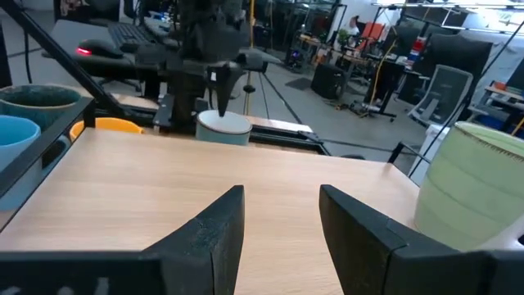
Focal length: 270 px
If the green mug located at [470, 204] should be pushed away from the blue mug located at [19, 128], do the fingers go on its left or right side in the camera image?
left
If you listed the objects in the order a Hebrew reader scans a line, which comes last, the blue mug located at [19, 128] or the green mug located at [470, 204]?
the blue mug
